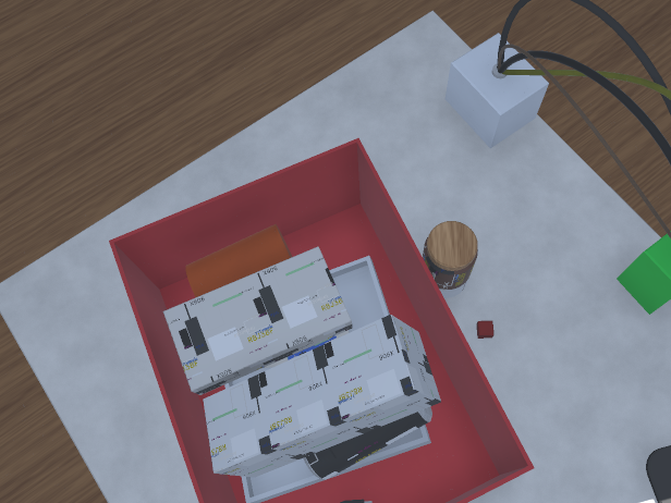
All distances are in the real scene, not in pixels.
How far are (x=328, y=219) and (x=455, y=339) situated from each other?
289 millimetres

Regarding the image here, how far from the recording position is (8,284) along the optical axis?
0.926 metres

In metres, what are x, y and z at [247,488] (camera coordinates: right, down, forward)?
(-0.094, 0.256, 0.746)

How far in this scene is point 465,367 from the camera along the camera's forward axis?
72.7cm

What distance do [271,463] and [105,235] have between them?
0.430 meters

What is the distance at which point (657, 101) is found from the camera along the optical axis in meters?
1.759

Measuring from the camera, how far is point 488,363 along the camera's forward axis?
849 millimetres

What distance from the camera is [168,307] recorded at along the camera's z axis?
898 mm

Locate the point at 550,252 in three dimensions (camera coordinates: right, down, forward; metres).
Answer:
(0.288, 0.001, 0.897)

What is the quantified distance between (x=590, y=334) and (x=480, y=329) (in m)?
0.144

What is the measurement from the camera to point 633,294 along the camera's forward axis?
0.861 metres

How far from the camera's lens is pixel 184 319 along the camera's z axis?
723 millimetres

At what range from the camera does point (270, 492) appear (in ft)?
2.419
